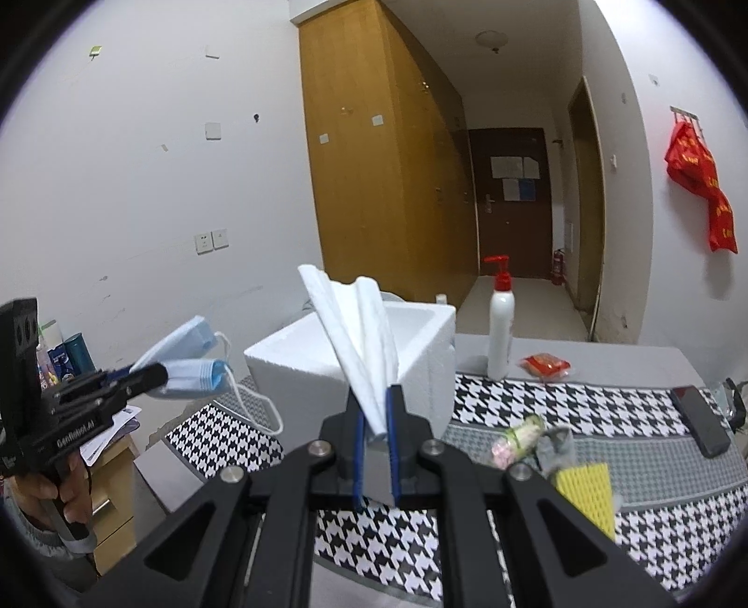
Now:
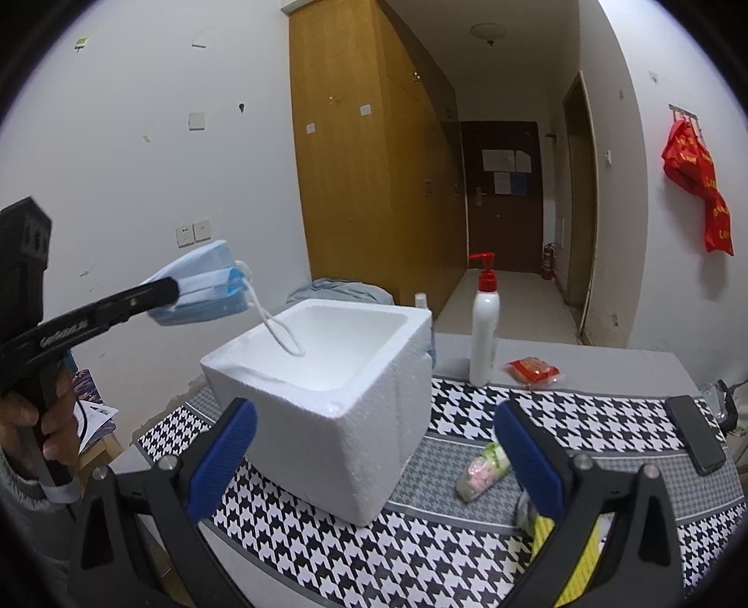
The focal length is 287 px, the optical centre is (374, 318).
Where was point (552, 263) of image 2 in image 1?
[562, 268]
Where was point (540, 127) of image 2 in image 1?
[546, 133]
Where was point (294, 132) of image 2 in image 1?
[307, 142]
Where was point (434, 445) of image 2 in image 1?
[457, 432]
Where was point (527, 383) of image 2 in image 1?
[540, 377]
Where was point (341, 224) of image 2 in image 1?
[355, 233]
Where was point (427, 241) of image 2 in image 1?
[439, 248]
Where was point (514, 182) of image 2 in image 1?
[522, 188]
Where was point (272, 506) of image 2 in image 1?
hidden
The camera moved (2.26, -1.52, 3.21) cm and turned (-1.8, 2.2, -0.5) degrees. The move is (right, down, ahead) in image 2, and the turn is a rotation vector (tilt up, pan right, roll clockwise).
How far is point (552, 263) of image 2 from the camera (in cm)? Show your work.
Same point in image 1: (562, 268)
Lens distortion: too large to triangulate
Depth ~ 310.1 cm
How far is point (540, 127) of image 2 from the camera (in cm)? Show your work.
Same point in image 1: (546, 133)
Lens distortion: too large to triangulate
Depth ~ 258.6 cm
